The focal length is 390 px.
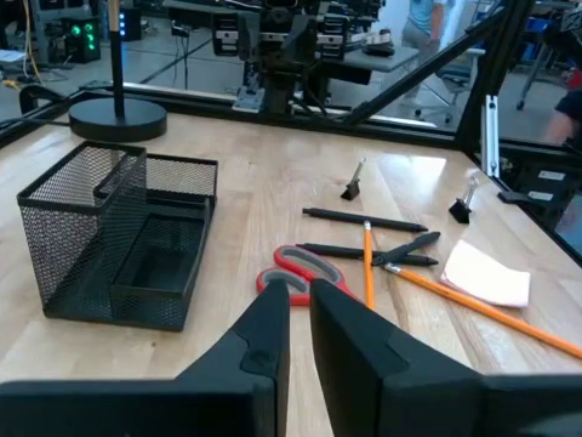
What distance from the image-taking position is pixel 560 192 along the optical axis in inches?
30.47

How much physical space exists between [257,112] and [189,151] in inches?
7.72

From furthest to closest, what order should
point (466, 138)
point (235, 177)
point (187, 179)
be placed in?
point (466, 138) → point (235, 177) → point (187, 179)

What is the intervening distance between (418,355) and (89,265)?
248mm

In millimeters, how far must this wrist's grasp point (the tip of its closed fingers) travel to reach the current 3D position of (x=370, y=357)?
47

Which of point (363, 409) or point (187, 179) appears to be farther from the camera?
point (187, 179)

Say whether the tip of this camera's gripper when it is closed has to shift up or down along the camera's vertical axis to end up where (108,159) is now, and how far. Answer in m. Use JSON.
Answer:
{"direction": "up", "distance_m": 0.068}

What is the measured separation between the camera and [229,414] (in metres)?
0.035

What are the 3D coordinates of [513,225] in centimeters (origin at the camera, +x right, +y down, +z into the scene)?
(27.8, 0.9, 51.5)

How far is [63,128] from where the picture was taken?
569mm

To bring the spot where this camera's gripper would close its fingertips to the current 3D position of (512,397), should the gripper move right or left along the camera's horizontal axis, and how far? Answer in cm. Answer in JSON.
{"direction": "right", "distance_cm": 1.8}

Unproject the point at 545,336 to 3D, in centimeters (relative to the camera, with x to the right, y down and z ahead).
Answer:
(20.6, 9.6, 33.4)

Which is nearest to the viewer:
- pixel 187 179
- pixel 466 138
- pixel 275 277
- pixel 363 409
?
pixel 363 409

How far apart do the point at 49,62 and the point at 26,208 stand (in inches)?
170.20

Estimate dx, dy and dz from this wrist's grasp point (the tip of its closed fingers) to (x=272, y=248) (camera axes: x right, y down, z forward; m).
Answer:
(-0.020, 0.009, 0.278)

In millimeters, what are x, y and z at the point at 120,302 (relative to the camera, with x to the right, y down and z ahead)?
(-119, 59, 264)

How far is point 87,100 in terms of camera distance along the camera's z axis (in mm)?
682

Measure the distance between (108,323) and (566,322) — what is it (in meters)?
0.384

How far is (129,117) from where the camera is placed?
0.588 metres

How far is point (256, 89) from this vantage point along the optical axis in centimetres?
80.4

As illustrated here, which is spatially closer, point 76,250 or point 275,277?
point 76,250

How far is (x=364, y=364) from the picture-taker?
6.5 cm

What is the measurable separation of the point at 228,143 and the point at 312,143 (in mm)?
143

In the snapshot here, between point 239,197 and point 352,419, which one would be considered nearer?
point 352,419

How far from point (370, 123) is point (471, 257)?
39.8cm

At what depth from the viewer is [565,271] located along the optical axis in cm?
43.7

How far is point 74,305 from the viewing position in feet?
0.882
